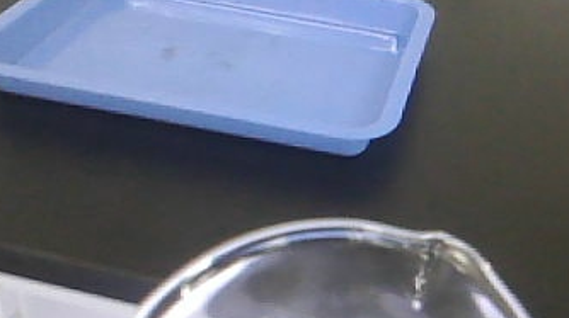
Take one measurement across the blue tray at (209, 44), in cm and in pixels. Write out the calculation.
Real span ≈ 32.8 cm
Opposite edges: (7, 8), (411, 81)
Apparent span = √((411 − 7)² + (81 − 8)²) = 411 px
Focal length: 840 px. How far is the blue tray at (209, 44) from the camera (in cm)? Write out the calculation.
Depth = focal length × real span ÷ apparent span = 840 × 32.8 ÷ 411 = 67.0 cm
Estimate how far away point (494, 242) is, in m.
0.536
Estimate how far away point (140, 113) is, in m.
0.603
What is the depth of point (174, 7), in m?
0.773
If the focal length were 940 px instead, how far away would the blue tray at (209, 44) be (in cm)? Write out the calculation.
Depth = focal length × real span ÷ apparent span = 940 × 32.8 ÷ 411 = 75.0 cm
